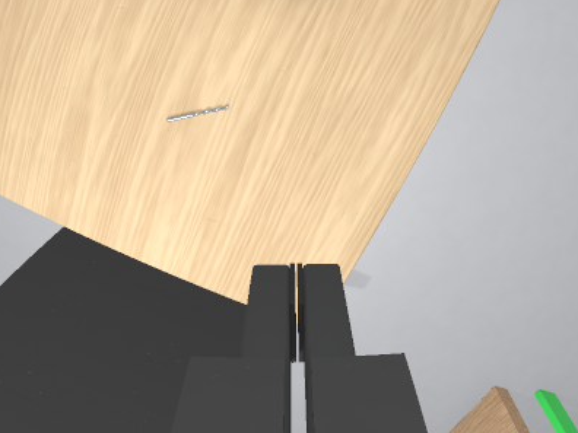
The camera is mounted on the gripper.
(1) What's the 3D distance point 98,223 to point 174,3, in inches?
Solution: ~10.2 inches
(2) Which is nearer in depth, point 336,72 or point 571,216?
Solution: Point 336,72
(3) Which sits further from the lens, point 174,3 or point 57,356?
Solution: Point 57,356
(4) Need the camera-distance difference: point 444,408 minus point 98,223. I need it in inches.
Solution: ~43.0 inches
(5) Tell me how far into the scene point 135,92 sits, measured from the camera. I need it in inches.
Solution: ~15.2 inches
(6) Give the 3D distance separating point 57,356 and point 444,408. I need it in inches.
Solution: ~60.4 inches
